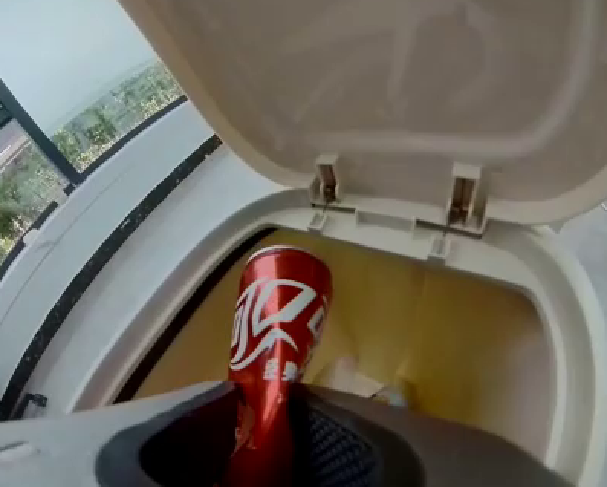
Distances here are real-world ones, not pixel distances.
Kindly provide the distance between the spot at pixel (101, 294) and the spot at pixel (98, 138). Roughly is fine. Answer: 108 centimeters
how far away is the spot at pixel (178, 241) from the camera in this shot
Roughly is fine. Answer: 98 centimeters
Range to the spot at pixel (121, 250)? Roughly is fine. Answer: 105 centimeters
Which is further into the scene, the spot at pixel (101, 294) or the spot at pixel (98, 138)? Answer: The spot at pixel (98, 138)
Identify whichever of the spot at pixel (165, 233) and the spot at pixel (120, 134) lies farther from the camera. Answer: The spot at pixel (120, 134)
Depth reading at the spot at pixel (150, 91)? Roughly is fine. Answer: 138 centimeters
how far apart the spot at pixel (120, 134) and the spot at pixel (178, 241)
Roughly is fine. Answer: 107 centimeters
